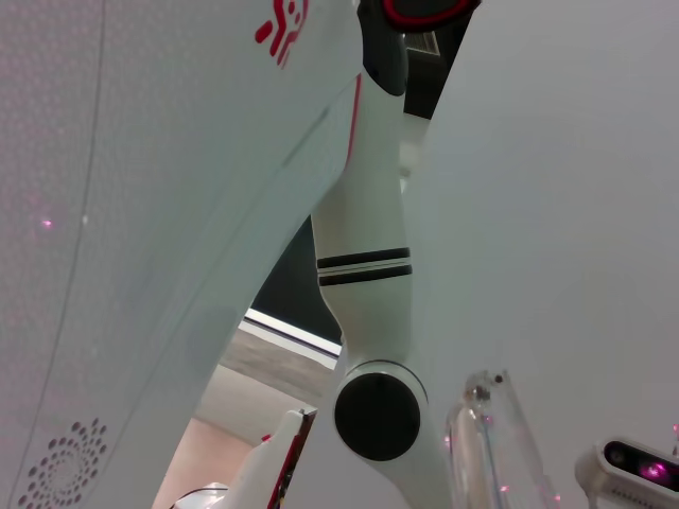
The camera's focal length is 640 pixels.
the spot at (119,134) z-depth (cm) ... 18.3
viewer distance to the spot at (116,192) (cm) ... 19.1
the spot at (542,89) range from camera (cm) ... 77.2
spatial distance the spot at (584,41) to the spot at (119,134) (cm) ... 71.6
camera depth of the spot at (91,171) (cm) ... 18.0
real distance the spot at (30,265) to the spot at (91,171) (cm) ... 3.0
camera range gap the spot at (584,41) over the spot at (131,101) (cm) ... 58.8
